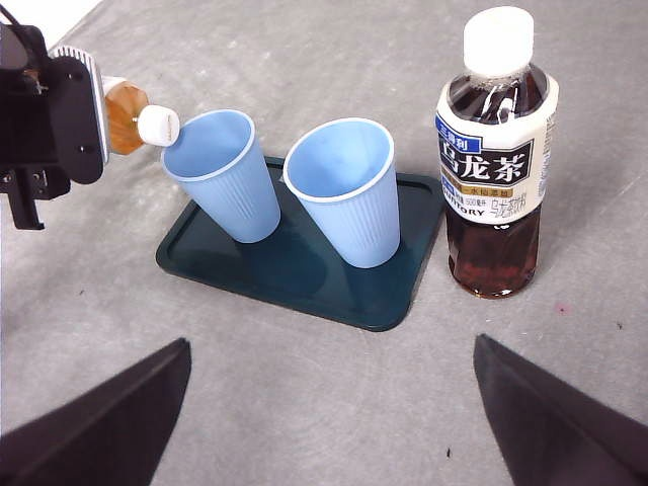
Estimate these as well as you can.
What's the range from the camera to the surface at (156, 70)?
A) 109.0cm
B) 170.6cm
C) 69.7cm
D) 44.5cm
C)
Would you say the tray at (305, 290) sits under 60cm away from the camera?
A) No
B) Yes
B)
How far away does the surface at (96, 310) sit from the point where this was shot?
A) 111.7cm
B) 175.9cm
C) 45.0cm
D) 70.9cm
C)
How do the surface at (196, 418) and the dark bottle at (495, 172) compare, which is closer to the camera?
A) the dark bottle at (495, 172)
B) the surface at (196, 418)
A)
